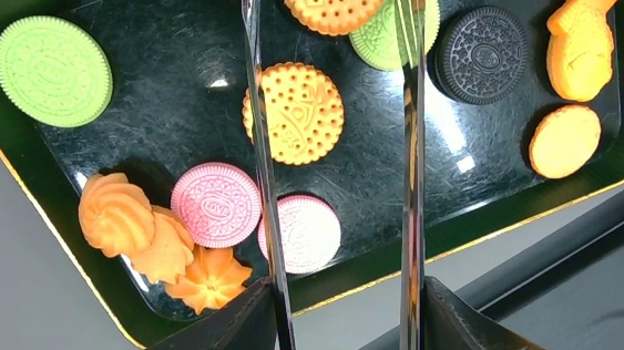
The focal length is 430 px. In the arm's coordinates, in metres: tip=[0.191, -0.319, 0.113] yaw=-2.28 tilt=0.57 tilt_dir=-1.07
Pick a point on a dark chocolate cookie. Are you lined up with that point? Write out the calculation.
Dark chocolate cookie: at (483, 54)
Going straight down, the gripper lands at: (312, 213)
Offset right in the image ≈ 0.087 m
Offset up in the image ≈ 0.078 m
Image right, in the arm's axes = (cos(yaw), sin(yaw)) = (cos(-2.28), sin(-2.28)) = (-0.651, -0.759)
Image up, in the arm's axes = (-sin(yaw), cos(yaw)) = (0.759, -0.651)
Move = offset right × image right + offset up × image up = 0.087 × (-0.651, -0.759) + 0.078 × (0.759, -0.651) = (0.003, -0.117) m
Goal = tip + move = (0.191, -0.319) + (0.003, -0.117) = (0.194, -0.436) m
Distance to move = √(0.003² + (-0.117)²) = 0.117 m
Lined up (within 0.02 m)? 0.117 ≥ 0.02, so no
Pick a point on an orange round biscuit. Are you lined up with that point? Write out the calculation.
Orange round biscuit: at (300, 113)
Going straight down, the gripper lands at: (312, 213)
Offset right in the image ≈ -0.004 m
Offset up in the image ≈ 0.053 m
Image right, in the arm's axes = (cos(yaw), sin(yaw)) = (cos(-2.28), sin(-2.28)) = (-0.651, -0.759)
Image up, in the arm's axes = (-sin(yaw), cos(yaw)) = (0.759, -0.651)
Move = offset right × image right + offset up × image up = -0.004 × (-0.651, -0.759) + 0.053 × (0.759, -0.651) = (0.043, -0.031) m
Goal = tip + move = (0.191, -0.319) + (0.043, -0.031) = (0.234, -0.350) m
Distance to move = √(0.043² + (-0.031)²) = 0.053 m
Lined up (within 0.02 m)? 0.053 ≥ 0.02, so no
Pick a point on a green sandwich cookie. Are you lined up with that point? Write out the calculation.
Green sandwich cookie: at (52, 71)
Going straight down, the gripper lands at: (312, 213)
Offset right in the image ≈ -0.111 m
Offset up in the image ≈ 0.074 m
Image right, in the arm's axes = (cos(yaw), sin(yaw)) = (cos(-2.28), sin(-2.28)) = (-0.651, -0.759)
Image up, in the arm's axes = (-sin(yaw), cos(yaw)) = (0.759, -0.651)
Move = offset right × image right + offset up × image up = -0.111 × (-0.651, -0.759) + 0.074 × (0.759, -0.651) = (0.128, 0.036) m
Goal = tip + move = (0.191, -0.319) + (0.128, 0.036) = (0.319, -0.283) m
Distance to move = √(0.128² + 0.036²) = 0.133 m
Lined up (within 0.02 m)? 0.133 ≥ 0.02, so no
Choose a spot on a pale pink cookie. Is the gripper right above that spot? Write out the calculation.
Pale pink cookie: at (314, 237)
Going straight down, the gripper lands at: (312, 213)
Offset right in the image ≈ 0.000 m
Offset up in the image ≈ -0.014 m
Image right, in the arm's axes = (cos(yaw), sin(yaw)) = (cos(-2.28), sin(-2.28)) = (-0.651, -0.759)
Image up, in the arm's axes = (-sin(yaw), cos(yaw)) = (0.759, -0.651)
Move = offset right × image right + offset up × image up = 0.000 × (-0.651, -0.759) + (-0.014) × (0.759, -0.651) = (-0.011, 0.009) m
Goal = tip + move = (0.191, -0.319) + (-0.011, 0.009) = (0.180, -0.310) m
Distance to move = √((-0.011)² + 0.009²) = 0.014 m
Lined up (within 0.02 m)? 0.014 < 0.02, so yes
